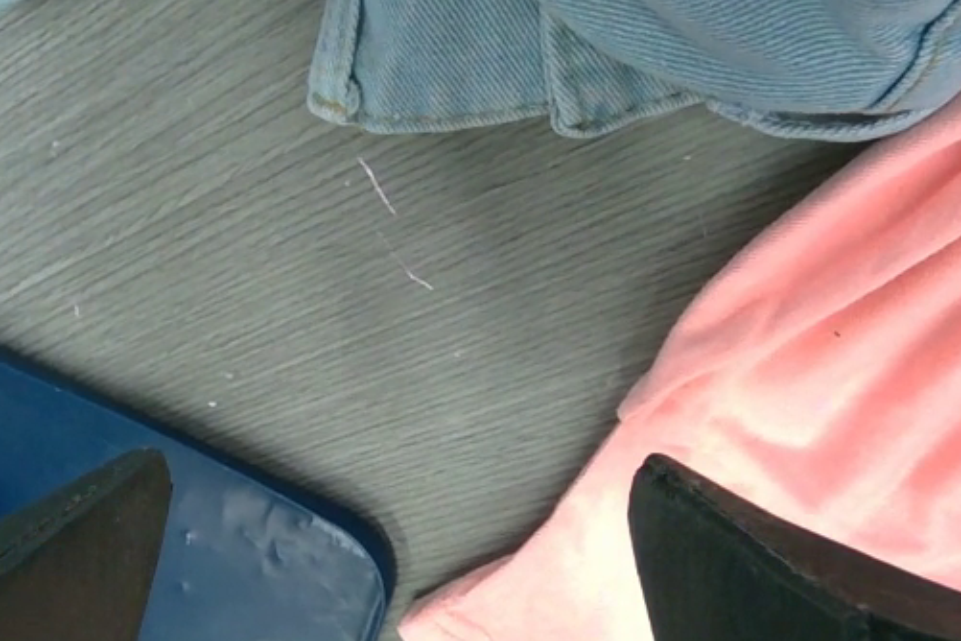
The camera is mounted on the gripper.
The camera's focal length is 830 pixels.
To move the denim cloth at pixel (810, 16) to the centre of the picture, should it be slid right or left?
left
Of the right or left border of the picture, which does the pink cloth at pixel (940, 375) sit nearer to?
right
